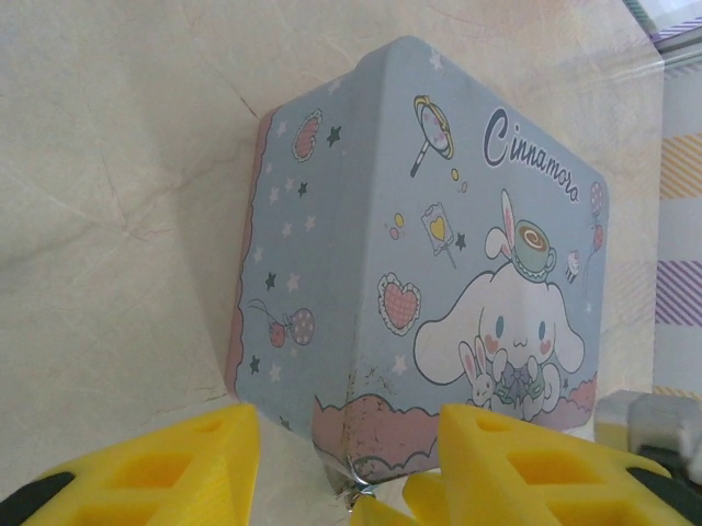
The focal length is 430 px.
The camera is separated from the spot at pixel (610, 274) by 17.4in.
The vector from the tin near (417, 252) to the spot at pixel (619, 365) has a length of 17.8in.
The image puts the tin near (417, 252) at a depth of 4.9in.
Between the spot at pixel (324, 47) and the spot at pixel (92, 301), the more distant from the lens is the spot at pixel (324, 47).
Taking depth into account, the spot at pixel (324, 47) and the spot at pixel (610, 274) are 15.4in apart.
